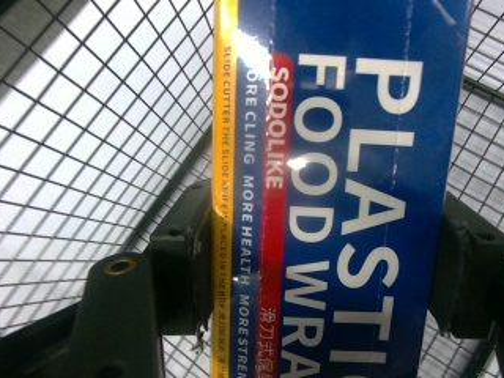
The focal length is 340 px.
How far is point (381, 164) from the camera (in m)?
0.07
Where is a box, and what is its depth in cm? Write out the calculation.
Location: (337, 71)
Edge pixels: (213, 187), (443, 190)
Apparent size = sqrt((443 - 213)^2 + (190 - 187)^2) = 230 px
Physical size ≈ 4.5 cm
Depth = focal length * physical size / apparent size = 340 * 4.5 / 230 = 6.7 cm
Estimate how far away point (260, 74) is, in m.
0.06
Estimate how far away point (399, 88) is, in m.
0.06
